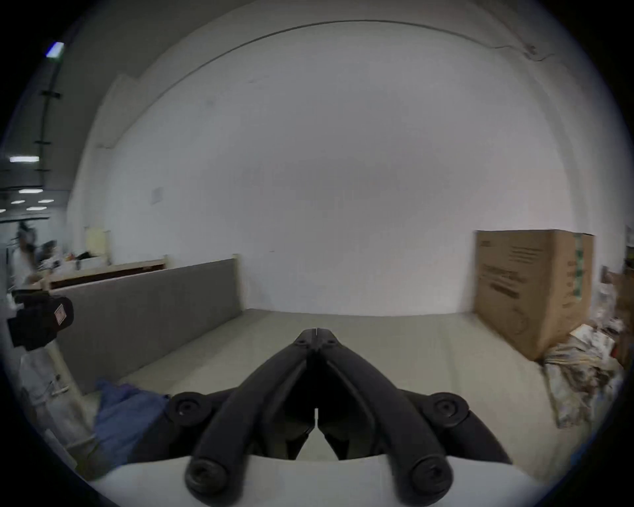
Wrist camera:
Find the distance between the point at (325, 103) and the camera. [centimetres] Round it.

98 cm

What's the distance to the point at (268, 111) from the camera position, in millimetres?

1065 mm

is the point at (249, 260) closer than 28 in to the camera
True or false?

false

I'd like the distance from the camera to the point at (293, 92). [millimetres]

1010 mm

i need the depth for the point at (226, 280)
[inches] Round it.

41 in

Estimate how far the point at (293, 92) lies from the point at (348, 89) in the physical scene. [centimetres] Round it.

39 cm

